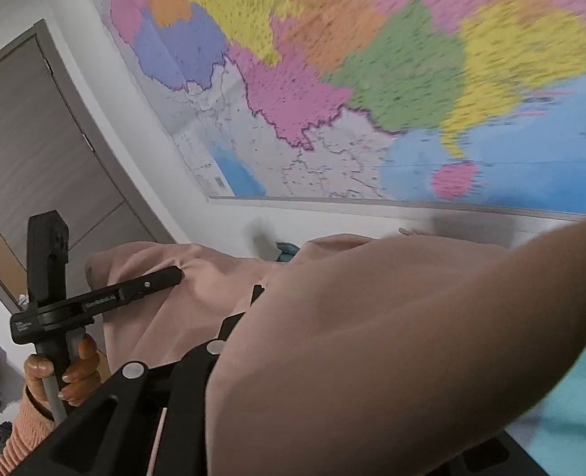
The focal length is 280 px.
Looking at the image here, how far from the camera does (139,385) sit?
59mm

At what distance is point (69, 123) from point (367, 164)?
4.604 feet

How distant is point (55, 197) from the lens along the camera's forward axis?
95.5 centimetres

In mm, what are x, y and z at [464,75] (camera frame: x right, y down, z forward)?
(109, -98, 127)

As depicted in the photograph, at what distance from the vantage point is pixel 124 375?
0.06 metres

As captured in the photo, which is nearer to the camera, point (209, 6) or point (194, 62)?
point (209, 6)

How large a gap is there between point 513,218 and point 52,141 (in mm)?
1578

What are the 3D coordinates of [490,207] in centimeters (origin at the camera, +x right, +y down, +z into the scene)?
(15.1, -2.2, 17.3)

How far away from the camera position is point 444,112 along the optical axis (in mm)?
156

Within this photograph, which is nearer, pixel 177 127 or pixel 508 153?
pixel 508 153

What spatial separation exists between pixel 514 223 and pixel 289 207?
0.30 metres

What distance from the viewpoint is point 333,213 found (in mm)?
335

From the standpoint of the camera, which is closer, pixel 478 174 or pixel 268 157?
pixel 478 174

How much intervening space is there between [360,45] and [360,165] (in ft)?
0.37

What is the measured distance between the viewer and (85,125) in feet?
3.10

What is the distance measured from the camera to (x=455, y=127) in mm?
158

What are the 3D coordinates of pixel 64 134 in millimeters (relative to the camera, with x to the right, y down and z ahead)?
(-1082, -489, 929)

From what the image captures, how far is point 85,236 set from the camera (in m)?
1.04

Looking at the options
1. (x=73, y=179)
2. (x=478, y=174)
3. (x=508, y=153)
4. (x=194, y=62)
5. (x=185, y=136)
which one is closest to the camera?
(x=508, y=153)

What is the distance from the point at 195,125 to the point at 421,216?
1.238ft

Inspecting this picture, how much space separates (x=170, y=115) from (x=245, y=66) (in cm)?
28.1

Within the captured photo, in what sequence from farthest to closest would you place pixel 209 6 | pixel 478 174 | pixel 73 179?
pixel 73 179 > pixel 209 6 > pixel 478 174

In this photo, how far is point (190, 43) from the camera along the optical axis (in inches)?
10.95
